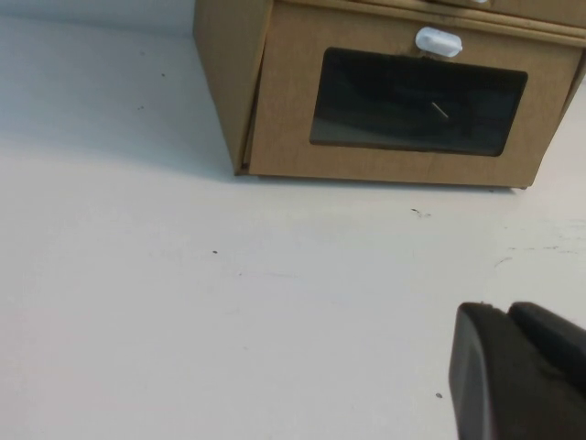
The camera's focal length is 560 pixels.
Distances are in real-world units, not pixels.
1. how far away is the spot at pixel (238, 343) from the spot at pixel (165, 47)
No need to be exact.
The spot at pixel (238, 343) lies at a distance from the spot at pixel (165, 47) of about 19 in.
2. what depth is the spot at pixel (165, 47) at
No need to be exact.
From where the picture was taken, the spot at pixel (165, 47) is about 26 in away.
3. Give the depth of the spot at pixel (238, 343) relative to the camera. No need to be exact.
The spot at pixel (238, 343) appears at a camera distance of 12 in.
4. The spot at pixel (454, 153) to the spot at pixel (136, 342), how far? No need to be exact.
The distance of the spot at pixel (454, 153) from the spot at pixel (136, 342) is about 13 in.
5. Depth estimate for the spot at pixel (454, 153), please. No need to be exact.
The distance from the camera to the spot at pixel (454, 153) is 19 in.
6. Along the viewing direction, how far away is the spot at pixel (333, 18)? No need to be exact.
Along the camera's viewing axis, the spot at pixel (333, 18) is 16 in out.
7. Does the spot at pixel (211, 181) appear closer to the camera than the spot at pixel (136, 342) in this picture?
No.
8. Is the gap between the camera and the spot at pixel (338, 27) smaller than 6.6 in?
No.
